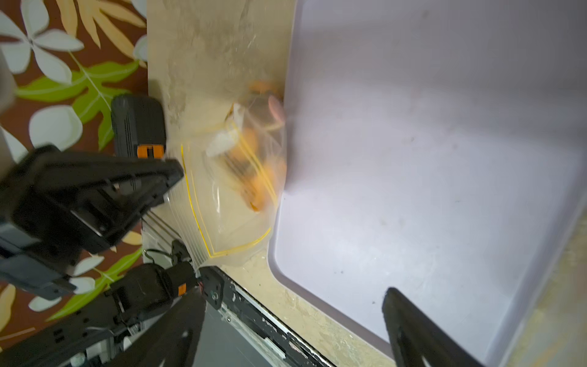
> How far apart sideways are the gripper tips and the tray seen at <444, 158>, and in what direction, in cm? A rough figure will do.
right by 14
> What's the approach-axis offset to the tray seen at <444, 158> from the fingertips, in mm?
117
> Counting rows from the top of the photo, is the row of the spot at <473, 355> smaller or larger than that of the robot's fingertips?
larger
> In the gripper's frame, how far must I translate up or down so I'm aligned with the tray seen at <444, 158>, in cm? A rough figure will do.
up by 2
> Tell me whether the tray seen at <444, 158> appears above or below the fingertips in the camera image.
above
